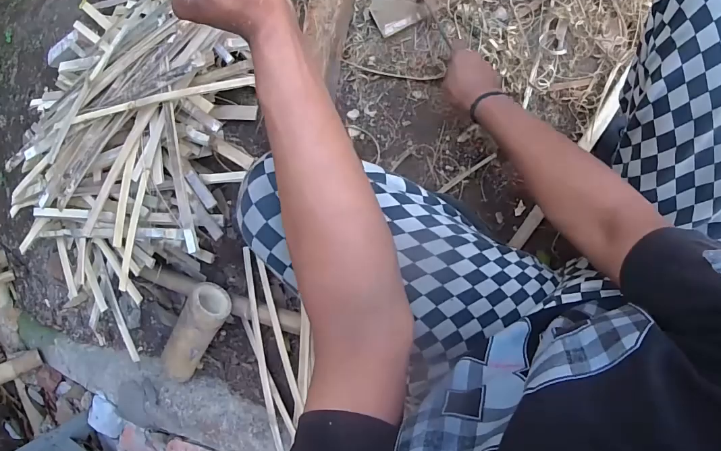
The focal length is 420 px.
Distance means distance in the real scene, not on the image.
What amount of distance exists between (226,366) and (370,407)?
643 millimetres

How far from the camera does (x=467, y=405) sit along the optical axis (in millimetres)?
275

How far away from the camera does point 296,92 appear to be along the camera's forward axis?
12.21 inches

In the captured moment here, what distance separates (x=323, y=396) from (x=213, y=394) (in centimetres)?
63.8

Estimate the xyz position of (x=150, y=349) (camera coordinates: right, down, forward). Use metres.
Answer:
(-0.525, 0.314, 0.901)

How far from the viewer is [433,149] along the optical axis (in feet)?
2.22

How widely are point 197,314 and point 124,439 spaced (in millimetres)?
557

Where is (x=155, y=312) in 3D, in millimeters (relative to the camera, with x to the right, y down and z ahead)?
(-497, 218, 898)

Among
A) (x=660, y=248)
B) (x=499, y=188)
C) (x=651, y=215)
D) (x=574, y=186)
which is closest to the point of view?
(x=660, y=248)

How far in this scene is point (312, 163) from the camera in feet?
1.03

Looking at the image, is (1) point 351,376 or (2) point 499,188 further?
(2) point 499,188

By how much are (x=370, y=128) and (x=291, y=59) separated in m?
0.41

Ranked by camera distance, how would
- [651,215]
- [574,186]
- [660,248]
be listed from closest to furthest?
[660,248], [651,215], [574,186]

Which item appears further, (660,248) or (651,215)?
(651,215)

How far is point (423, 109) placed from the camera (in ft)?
2.18

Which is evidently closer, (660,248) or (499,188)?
(660,248)

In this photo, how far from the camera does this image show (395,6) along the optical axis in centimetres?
63.8

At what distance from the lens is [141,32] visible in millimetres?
653

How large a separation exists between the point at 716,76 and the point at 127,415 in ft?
4.11

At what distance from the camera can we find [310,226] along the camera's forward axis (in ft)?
1.06

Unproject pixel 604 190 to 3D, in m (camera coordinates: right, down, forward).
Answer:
(0.220, -0.028, 0.330)

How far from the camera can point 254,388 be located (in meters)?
0.79

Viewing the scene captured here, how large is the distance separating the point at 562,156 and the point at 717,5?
22.3 centimetres
